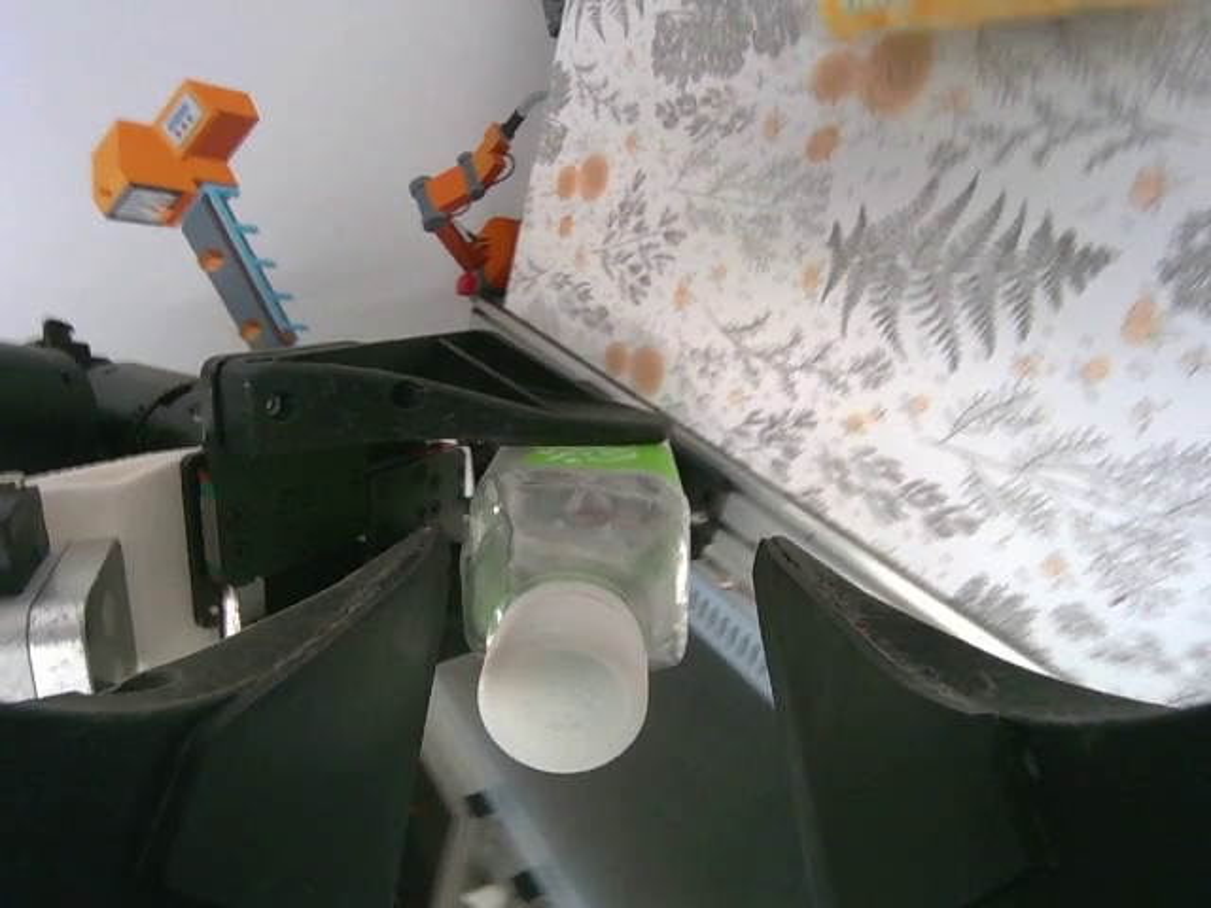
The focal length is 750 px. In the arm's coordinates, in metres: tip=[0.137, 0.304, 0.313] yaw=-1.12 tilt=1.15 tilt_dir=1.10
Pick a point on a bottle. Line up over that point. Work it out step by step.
Bottle: pixel (578, 530)
Where the gripper would land: (1149, 475)
Error right in the picture ≈ -0.017 m
Error up in the picture ≈ 0.000 m
Picture right, in the arm's axes = (cos(yaw), sin(yaw)) = (cos(-1.12), sin(-1.12)) = (0.436, -0.900)
Picture up, in the arm's axes = (-sin(yaw), cos(yaw)) = (0.900, 0.436)
Move = error right × picture right + error up × picture up = -0.017 × (0.436, -0.900) + 0.000 × (0.900, 0.436) = (-0.007, 0.015) m
Goal = tip + move = (0.137, 0.304) + (-0.007, 0.015) = (0.130, 0.319) m
Distance to move = √((-0.007)² + 0.015²) = 0.017 m
Lined up before moving (within 0.02 m)? 0.017 < 0.02, so yes
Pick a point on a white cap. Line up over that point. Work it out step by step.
White cap: pixel (564, 666)
Where the gripper would land: (1149, 475)
Error right in the picture ≈ 0.008 m (measured parallel to the ground, though from here the point appears left of the landing spot)
Error up in the picture ≈ -0.020 m
Picture right, in the arm's axes = (cos(yaw), sin(yaw)) = (cos(-1.12), sin(-1.12)) = (0.436, -0.900)
Picture up, in the arm's axes = (-sin(yaw), cos(yaw)) = (0.900, 0.436)
Move = error right × picture right + error up × picture up = 0.008 × (0.436, -0.900) + (-0.020) × (0.900, 0.436) = (-0.015, -0.016) m
Goal = tip + move = (0.137, 0.304) + (-0.015, -0.016) = (0.122, 0.288) m
Distance to move = √((-0.015)² + (-0.016)²) = 0.022 m
Lined up before moving (within 0.02 m)? 0.022 ≥ 0.02, so no
